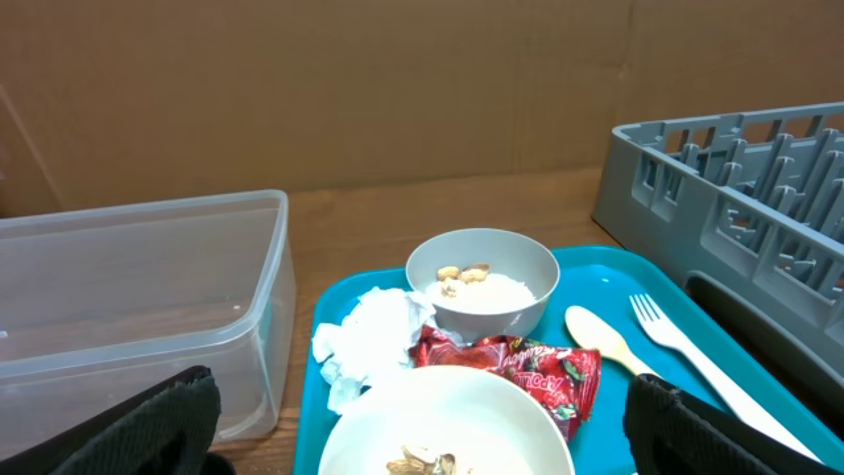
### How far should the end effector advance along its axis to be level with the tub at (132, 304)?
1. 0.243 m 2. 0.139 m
1

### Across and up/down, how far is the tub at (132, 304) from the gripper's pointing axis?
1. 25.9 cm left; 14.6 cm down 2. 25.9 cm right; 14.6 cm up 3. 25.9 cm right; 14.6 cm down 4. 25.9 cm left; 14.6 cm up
1

